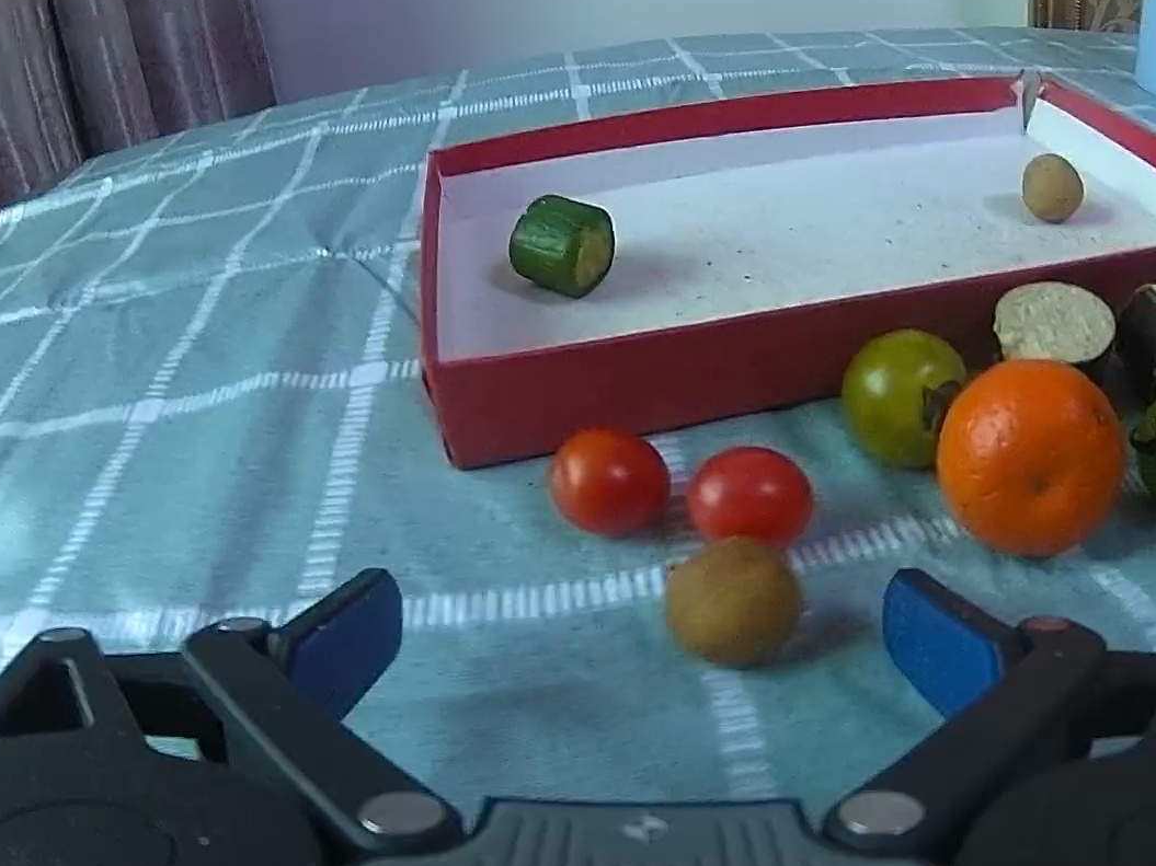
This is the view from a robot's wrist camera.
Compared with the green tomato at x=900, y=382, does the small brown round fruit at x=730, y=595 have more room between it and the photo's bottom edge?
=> No
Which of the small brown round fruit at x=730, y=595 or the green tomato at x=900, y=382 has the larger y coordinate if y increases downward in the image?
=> The small brown round fruit
